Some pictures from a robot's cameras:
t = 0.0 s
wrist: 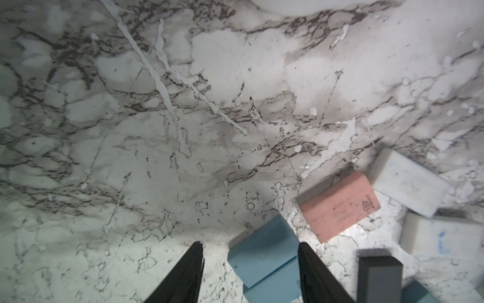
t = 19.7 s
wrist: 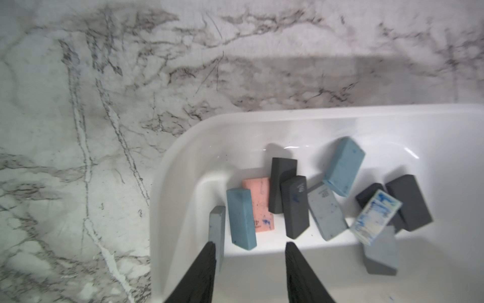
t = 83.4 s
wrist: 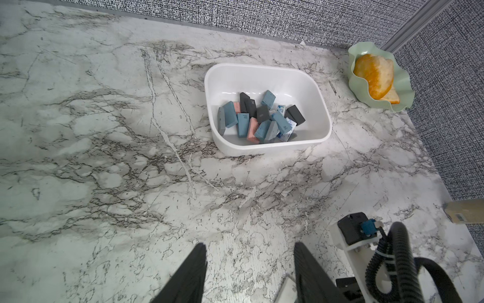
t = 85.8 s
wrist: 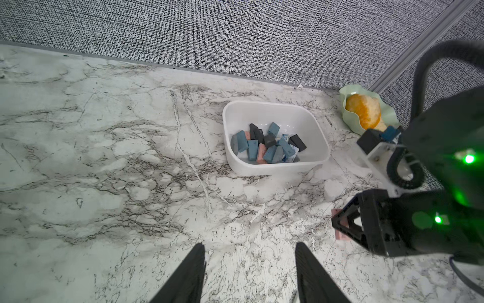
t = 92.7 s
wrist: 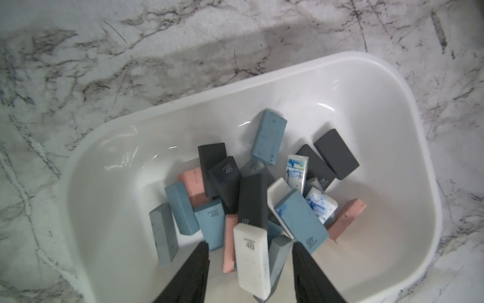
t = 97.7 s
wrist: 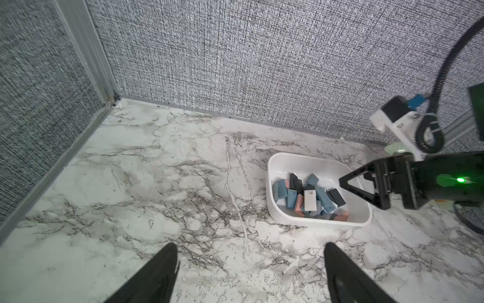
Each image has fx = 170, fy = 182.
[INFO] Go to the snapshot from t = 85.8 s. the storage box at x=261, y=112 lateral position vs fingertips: right: 4 cm
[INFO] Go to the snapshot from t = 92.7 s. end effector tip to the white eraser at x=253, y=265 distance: 3 cm
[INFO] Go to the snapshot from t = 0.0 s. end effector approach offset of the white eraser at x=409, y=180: 2 cm
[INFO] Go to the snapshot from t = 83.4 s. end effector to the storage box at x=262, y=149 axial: 20 cm
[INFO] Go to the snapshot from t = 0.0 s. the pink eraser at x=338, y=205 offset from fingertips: right: 5 cm, then up: 2 cm, then forward: 2 cm
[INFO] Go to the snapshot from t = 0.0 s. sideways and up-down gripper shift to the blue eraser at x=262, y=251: right: 1 cm, then down: 1 cm
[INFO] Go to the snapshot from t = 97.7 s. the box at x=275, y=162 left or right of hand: right
